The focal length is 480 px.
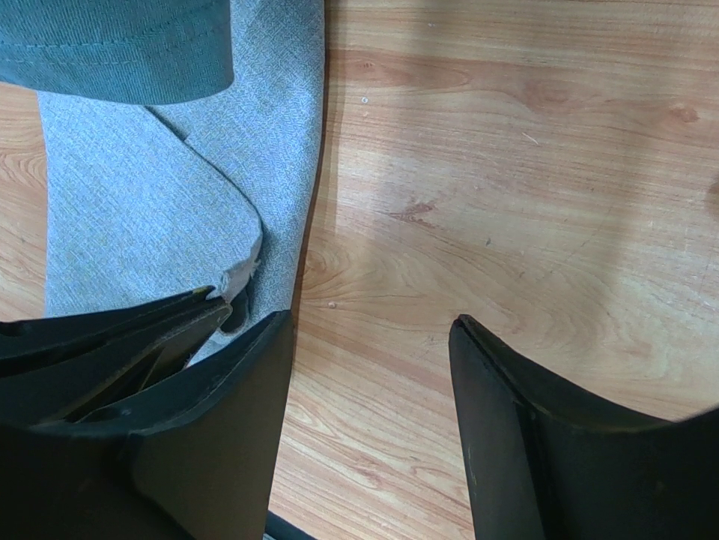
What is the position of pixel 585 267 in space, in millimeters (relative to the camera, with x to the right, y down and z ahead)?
(93, -1, 195)

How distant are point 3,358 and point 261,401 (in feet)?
0.29

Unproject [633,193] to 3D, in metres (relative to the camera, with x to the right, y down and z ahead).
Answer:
(0.106, -0.030, 0.183)

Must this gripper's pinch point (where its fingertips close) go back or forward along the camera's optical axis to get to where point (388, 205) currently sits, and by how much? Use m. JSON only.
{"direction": "forward", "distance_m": 0.085}

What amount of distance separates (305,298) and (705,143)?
19.3cm

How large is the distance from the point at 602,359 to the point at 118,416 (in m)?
0.18

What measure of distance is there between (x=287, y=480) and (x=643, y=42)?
11.18 inches

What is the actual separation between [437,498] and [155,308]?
16.5cm

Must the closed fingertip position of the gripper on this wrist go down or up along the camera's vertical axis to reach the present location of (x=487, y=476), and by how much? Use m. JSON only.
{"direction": "down", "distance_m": 0.025}

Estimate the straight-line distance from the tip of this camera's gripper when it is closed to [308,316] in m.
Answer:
0.12

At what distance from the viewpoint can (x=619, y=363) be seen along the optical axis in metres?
0.19

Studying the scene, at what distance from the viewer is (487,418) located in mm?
96

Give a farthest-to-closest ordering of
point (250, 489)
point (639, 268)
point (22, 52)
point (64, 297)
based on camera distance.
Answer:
1. point (64, 297)
2. point (639, 268)
3. point (22, 52)
4. point (250, 489)

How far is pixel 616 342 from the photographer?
19.3 centimetres

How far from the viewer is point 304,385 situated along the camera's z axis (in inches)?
10.88

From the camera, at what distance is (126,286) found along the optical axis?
0.34m

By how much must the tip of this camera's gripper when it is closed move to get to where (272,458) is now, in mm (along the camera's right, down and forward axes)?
(-25, 32, -25)

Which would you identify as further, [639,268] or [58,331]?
[639,268]

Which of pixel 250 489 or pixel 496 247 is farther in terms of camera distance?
pixel 496 247

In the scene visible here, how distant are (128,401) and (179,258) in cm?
23.9

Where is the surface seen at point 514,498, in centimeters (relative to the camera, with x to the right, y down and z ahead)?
(2.6, 3.8, 7.9)

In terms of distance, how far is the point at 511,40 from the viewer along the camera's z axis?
19.7 cm

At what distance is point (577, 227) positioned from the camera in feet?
0.64

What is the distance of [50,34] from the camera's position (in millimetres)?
120

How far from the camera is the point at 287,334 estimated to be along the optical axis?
5.67 inches

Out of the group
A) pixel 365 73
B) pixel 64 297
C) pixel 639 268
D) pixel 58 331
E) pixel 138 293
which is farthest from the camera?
pixel 64 297

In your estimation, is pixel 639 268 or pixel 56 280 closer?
pixel 639 268
